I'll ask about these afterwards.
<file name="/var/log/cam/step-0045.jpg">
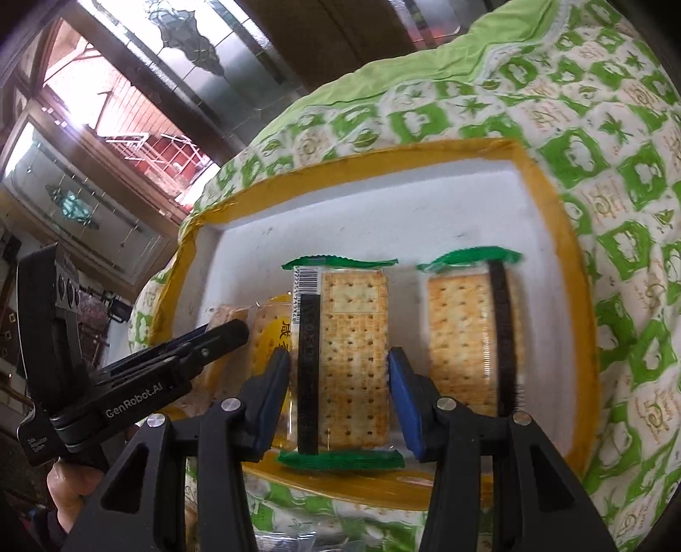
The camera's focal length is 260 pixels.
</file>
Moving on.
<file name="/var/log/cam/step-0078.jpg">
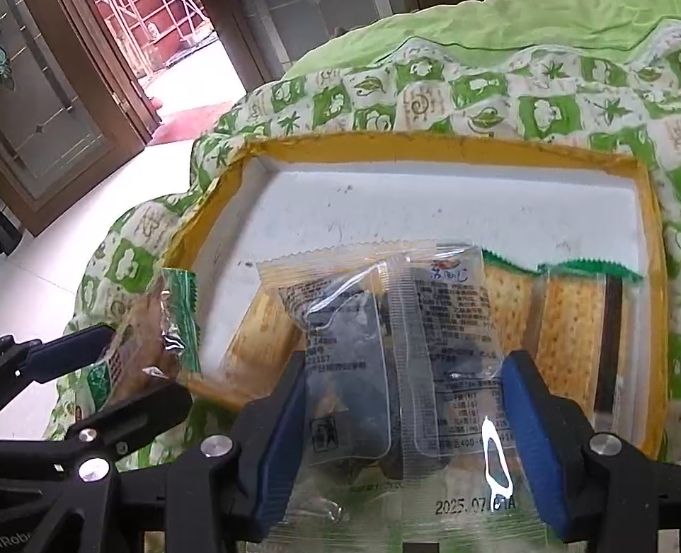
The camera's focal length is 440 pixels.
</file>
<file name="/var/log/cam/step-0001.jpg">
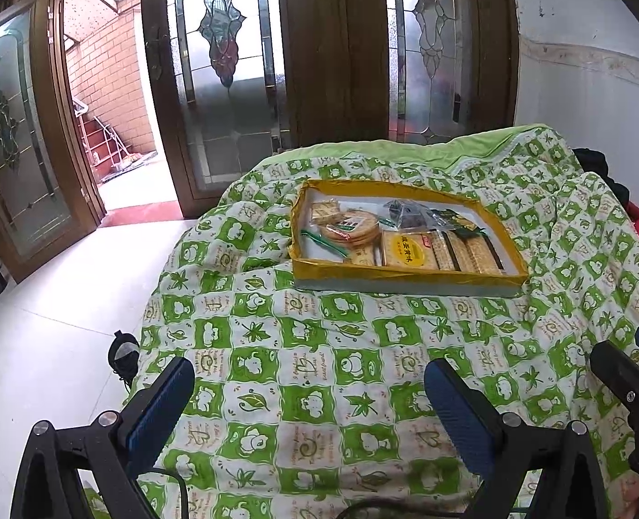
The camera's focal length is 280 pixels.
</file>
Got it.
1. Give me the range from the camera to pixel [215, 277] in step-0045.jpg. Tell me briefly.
It's 23.5 cm away.
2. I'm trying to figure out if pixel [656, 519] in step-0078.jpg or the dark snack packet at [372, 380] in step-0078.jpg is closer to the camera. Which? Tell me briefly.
Pixel [656, 519] in step-0078.jpg is closer.
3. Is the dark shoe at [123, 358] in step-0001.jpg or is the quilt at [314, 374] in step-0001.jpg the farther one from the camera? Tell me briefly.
The dark shoe, by depth.
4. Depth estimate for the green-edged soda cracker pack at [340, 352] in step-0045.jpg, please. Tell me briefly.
About 11.2 cm.
